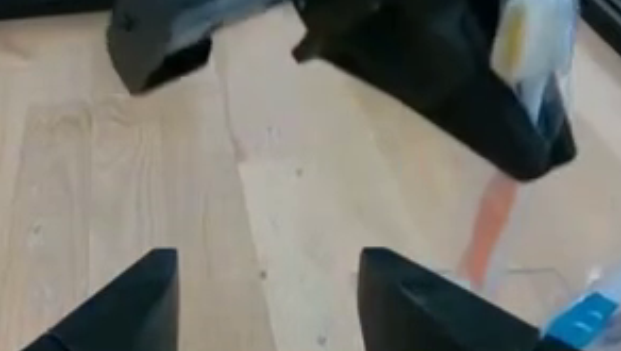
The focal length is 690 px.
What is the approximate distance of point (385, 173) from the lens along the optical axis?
0.440 metres

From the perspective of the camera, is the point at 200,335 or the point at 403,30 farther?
the point at 200,335

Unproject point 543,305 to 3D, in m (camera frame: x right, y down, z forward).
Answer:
(0.116, 0.066, 0.374)

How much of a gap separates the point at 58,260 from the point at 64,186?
0.196ft

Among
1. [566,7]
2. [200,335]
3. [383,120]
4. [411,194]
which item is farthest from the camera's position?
[383,120]

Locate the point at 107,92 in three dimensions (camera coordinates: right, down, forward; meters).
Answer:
(-0.149, -0.061, 0.484)

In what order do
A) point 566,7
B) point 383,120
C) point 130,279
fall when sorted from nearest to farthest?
point 130,279 → point 566,7 → point 383,120

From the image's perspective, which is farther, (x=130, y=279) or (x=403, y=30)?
(x=403, y=30)

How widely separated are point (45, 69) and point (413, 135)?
275 millimetres

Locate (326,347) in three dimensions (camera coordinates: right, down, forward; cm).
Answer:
(0.6, 8.4, 34.4)

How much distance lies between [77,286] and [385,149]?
212 millimetres

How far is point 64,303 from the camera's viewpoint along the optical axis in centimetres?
34.7

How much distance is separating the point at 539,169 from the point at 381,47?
5.7cm

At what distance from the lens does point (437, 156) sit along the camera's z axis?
455 millimetres

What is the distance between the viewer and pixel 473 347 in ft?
0.245

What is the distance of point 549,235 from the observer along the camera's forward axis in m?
0.410

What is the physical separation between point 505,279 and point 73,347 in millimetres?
342

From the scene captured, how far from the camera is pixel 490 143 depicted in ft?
0.691

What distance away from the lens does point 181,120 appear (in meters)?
0.465

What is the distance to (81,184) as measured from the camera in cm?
41.2

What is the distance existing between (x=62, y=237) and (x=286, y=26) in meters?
0.270

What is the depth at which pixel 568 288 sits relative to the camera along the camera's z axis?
383 mm

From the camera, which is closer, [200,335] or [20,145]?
[200,335]
